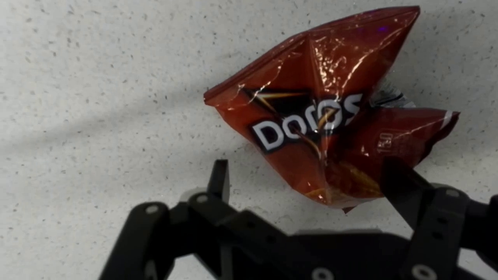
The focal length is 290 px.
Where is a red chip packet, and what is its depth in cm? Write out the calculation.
Position in the image: (293, 103)
Edges: (298, 34), (381, 161)
Span in the image = sqrt((381 - 298)^2 + (161 - 34)^2) = 152 px
Actual span ≈ 8.0 cm
Depth = focal length * actual span / span in the image = 290 * 8.0 / 152 = 15.3 cm
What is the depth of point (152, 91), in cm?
19.3
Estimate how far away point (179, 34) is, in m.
0.179
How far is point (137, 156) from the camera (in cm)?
21.1
